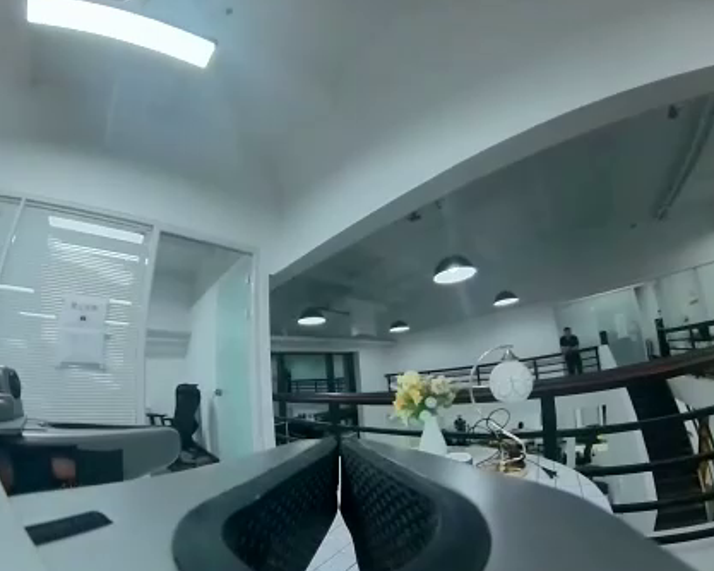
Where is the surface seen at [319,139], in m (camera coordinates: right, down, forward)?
(-0.326, -1.320, 2.194)

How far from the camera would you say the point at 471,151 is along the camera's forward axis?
50.22 inches

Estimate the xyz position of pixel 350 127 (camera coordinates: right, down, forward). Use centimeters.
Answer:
(-4.5, -126.9, 194.4)

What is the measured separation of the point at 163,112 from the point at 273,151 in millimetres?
1037

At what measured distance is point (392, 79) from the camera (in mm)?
1690

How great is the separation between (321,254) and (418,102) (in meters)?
1.343

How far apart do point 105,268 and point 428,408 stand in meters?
2.183

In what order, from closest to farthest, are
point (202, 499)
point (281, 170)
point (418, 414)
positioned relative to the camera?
point (202, 499) < point (418, 414) < point (281, 170)

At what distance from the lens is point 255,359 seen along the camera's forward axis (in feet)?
6.597

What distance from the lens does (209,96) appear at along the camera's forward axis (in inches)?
64.70

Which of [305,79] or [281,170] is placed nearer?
[305,79]

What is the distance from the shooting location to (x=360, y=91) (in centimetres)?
190.2

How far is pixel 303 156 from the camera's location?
2.325 m

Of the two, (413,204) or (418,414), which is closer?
(418,414)

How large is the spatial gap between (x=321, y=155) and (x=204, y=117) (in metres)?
1.038

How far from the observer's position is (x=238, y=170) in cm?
230.3

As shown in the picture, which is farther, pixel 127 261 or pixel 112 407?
pixel 127 261

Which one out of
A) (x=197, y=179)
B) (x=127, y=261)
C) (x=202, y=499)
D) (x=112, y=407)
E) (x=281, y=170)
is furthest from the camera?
(x=281, y=170)

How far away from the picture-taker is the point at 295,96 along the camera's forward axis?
187.4cm

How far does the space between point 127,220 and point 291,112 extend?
5.218 ft

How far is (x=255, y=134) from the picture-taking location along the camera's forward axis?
2.128 metres

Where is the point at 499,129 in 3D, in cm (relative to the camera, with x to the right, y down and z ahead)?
(74.1, -82.6, 118.3)

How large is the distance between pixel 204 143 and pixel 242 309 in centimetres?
153.6
